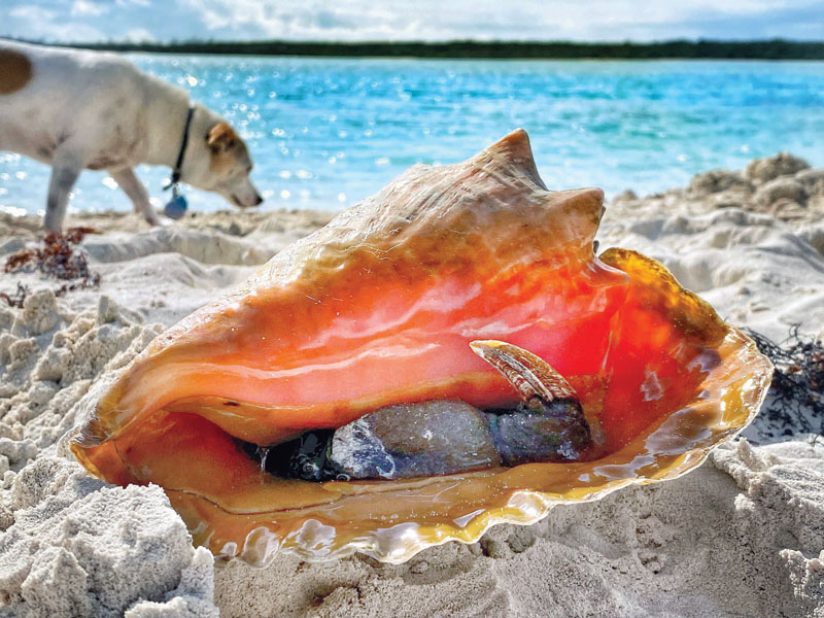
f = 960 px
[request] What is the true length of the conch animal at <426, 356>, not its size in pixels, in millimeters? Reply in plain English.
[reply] The overall length of the conch animal at <426, 356> works out to 210 mm.
